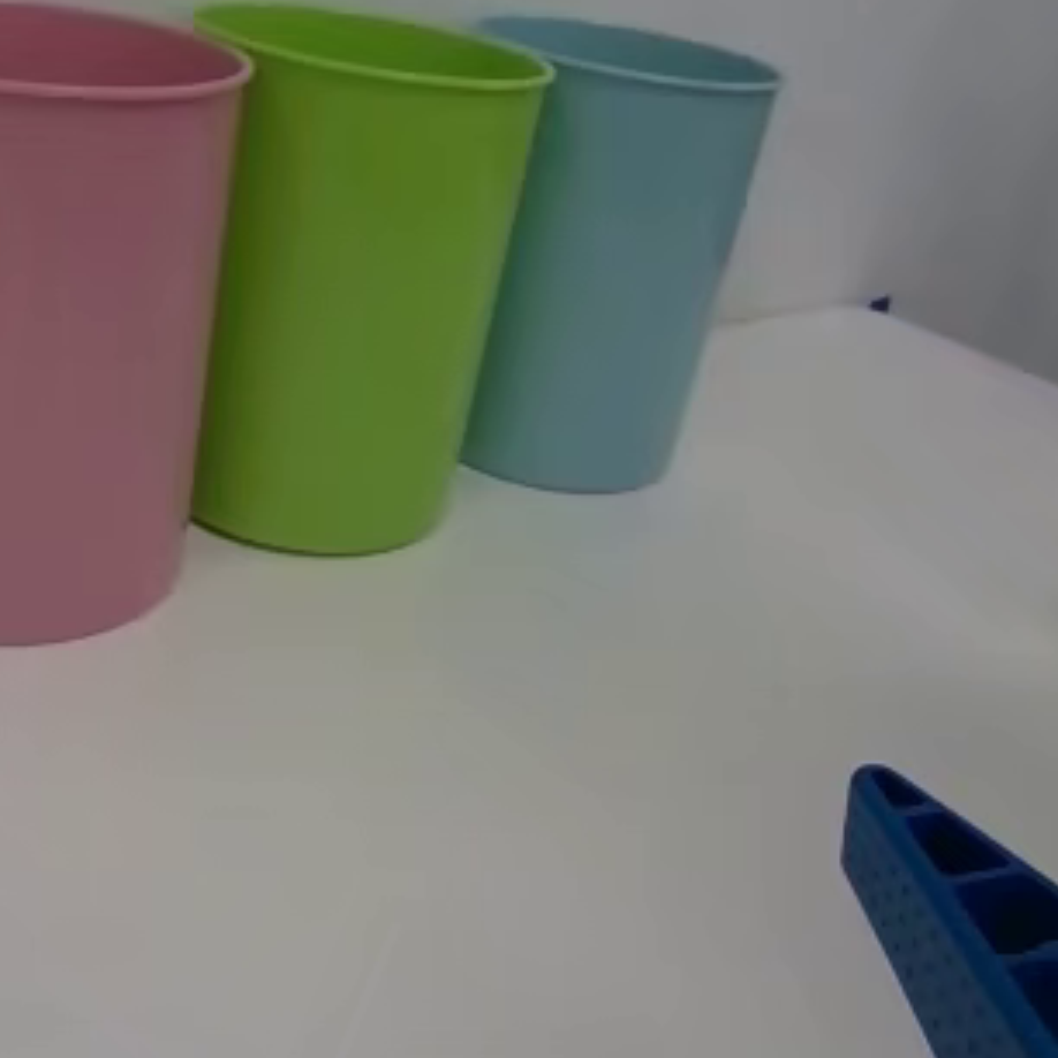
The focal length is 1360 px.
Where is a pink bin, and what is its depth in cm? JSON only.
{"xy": [15, 271], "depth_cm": 44.4}
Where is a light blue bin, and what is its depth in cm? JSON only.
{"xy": [637, 178], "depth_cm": 61.5}
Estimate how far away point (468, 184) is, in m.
0.541
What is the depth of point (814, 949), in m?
0.422
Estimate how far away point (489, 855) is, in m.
0.443
